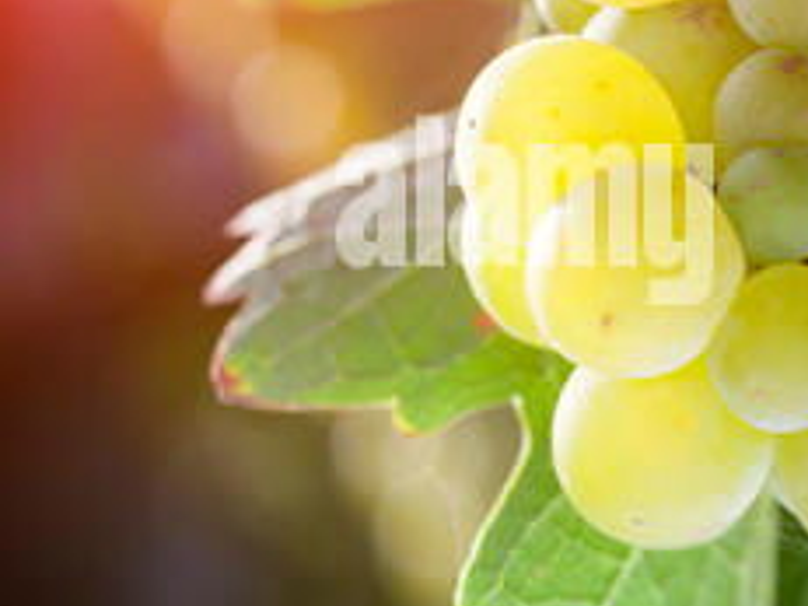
camera depth of the ripe grape at (655, 457): 19.6 centimeters
estimated depth of the point at (540, 113): 19.8 centimeters
the point at (491, 120) z-depth: 20.1 centimeters
the point at (690, 257) or the point at (201, 600) farther away: The point at (201, 600)
Euclidean distance the ripe grape at (655, 457) to the point at (201, 600): 18.6 centimeters
distance between the point at (540, 113) and the point at (491, 120): 0.5 centimeters
